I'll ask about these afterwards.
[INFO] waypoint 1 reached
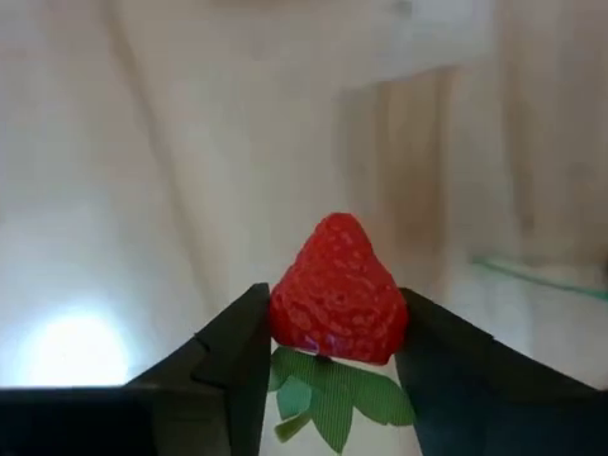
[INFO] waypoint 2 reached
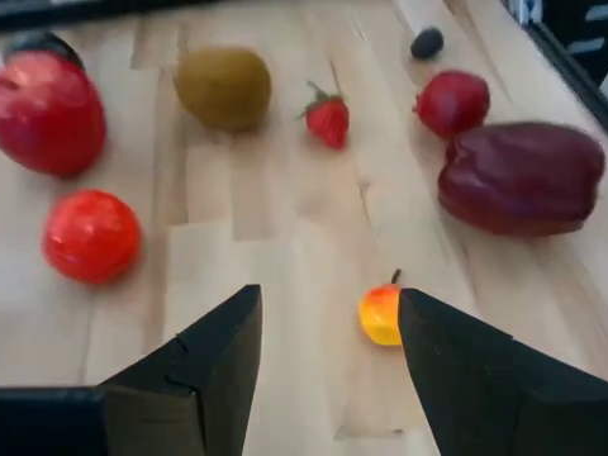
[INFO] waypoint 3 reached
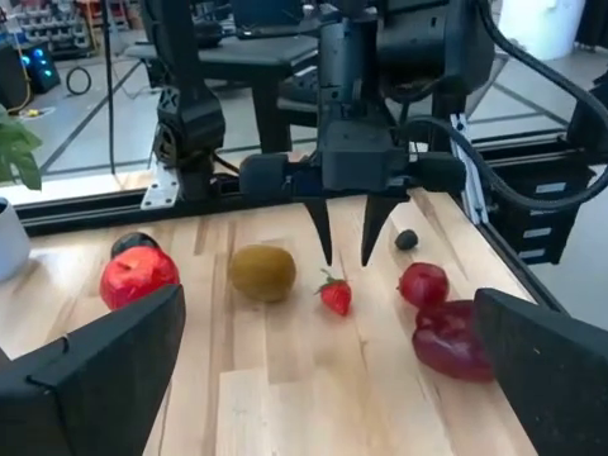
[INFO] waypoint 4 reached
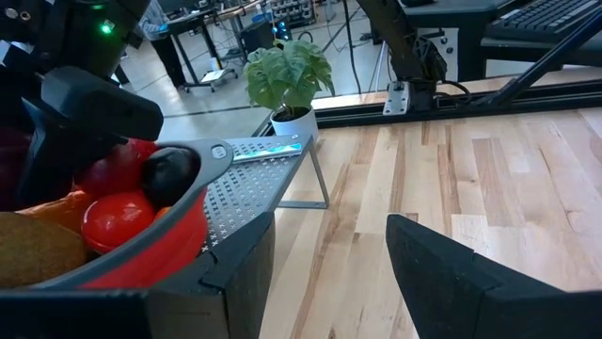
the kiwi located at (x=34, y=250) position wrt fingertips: 186 mm left / 59 mm down / 70 mm forward
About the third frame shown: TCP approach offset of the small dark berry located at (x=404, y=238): 365 mm
